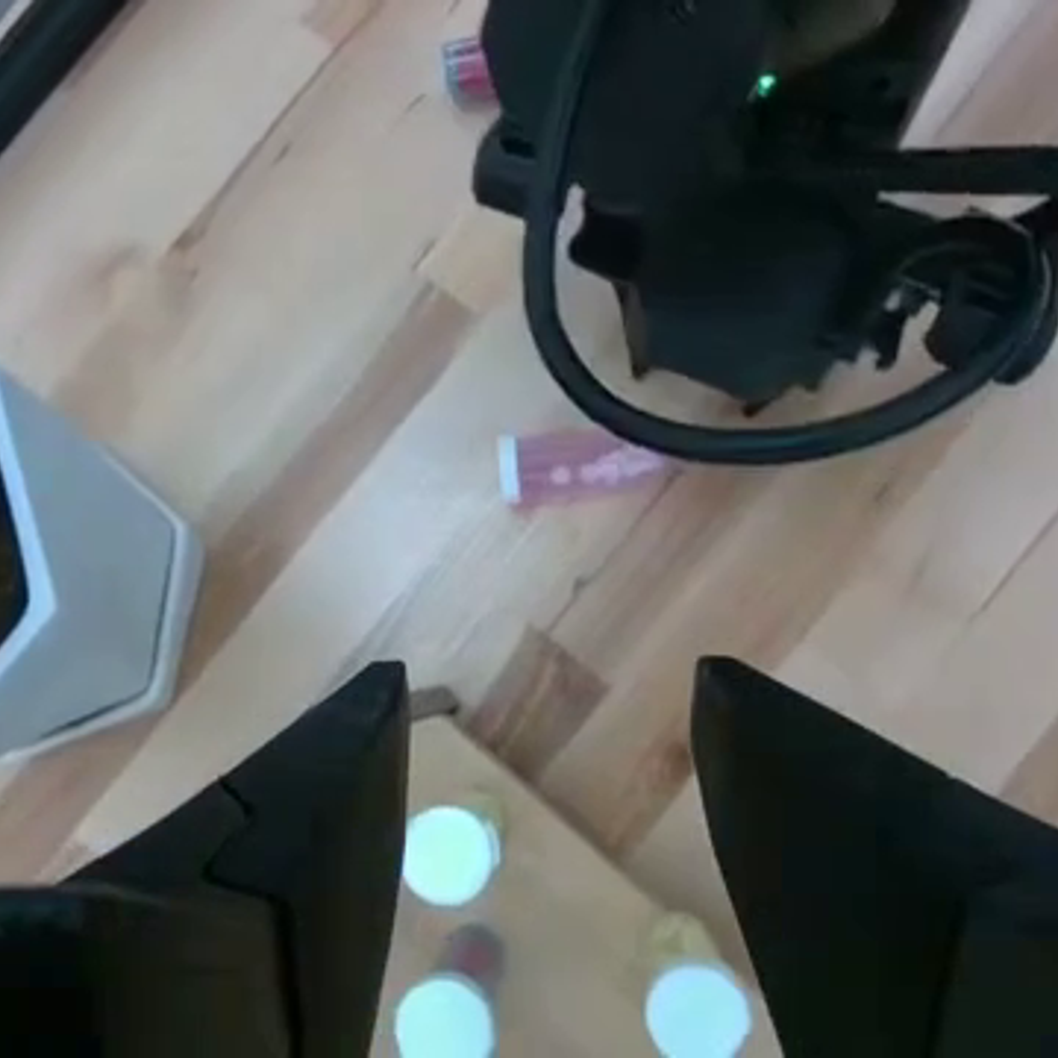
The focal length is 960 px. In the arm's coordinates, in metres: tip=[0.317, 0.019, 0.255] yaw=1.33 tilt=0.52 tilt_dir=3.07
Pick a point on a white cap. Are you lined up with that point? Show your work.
White cap: pixel (697, 1012)
Going straight down, the gripper lands at: (554, 695)
Error right in the image ~ 0.037 m
Error up in the image ~ -0.082 m
Image right, in the arm's axes = (cos(yaw), sin(yaw)) = (cos(1.33), sin(1.33)) = (0.238, 0.971)
Image up, in the arm's axes = (-sin(yaw), cos(yaw)) = (-0.971, 0.238)
Move = error right * image right + error up * image up = 0.037 * (0.238, 0.971) + (-0.082) * (-0.971, 0.238) = (0.088, 0.016) m
New position = tip + move = (0.317, 0.019) + (0.088, 0.016) = (0.405, 0.035) m
Length of the move = sqrt(0.088**2 + 0.016**2) = 0.089 m
Lined up (within 0.02 m)? 0.089 >= 0.02, so no
